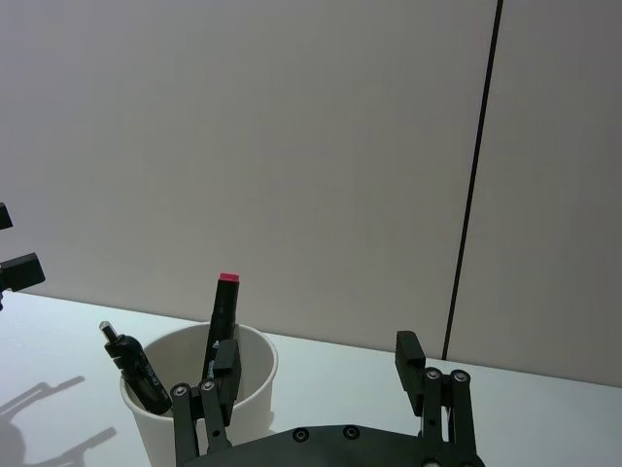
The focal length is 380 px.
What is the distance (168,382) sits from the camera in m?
0.257

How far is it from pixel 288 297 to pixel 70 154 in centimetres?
30.5

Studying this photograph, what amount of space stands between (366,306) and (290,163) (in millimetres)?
171

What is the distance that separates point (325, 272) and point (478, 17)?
0.874 ft

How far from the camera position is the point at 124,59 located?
15.28 inches

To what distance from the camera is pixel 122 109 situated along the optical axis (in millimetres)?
408

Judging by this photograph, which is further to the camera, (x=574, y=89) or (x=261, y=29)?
(x=261, y=29)

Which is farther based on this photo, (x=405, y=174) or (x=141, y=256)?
(x=141, y=256)

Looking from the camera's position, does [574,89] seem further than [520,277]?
No

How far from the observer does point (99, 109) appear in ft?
1.363

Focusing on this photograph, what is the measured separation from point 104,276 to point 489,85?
1.610ft

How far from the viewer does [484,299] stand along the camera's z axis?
0.373 m

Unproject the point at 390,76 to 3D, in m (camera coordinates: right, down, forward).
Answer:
(0.070, -0.135, 0.328)

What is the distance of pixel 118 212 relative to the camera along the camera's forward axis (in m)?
0.458

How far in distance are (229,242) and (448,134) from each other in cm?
25.1

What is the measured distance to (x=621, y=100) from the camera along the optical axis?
0.290 metres

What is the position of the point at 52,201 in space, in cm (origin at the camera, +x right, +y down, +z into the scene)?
(-32.2, -4.0, 47.8)

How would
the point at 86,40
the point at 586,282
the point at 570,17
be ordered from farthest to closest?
the point at 86,40, the point at 586,282, the point at 570,17

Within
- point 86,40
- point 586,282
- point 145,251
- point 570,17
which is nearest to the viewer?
point 570,17

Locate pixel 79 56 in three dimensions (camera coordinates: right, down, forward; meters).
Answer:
(-0.242, -0.187, 0.400)

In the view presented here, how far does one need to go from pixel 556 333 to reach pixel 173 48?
1.518ft

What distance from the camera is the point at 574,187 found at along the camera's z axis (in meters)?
0.319

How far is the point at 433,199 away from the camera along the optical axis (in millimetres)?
353
